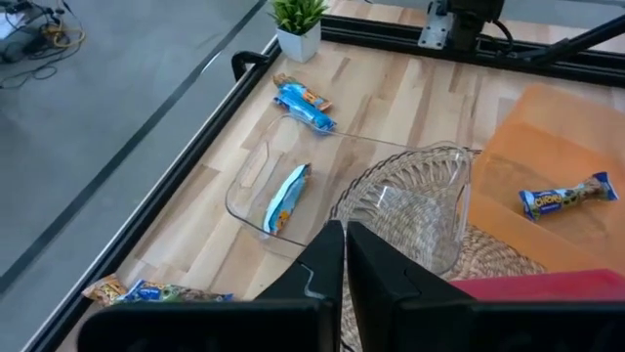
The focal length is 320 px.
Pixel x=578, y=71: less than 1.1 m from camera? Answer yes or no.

yes

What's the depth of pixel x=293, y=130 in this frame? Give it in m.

0.554 m

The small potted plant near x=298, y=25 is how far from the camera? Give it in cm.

59.4 cm

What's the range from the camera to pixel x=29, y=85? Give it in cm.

216.7 cm

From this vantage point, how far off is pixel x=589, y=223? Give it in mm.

410 mm

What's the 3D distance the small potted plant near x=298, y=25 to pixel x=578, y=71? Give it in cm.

51.4 cm

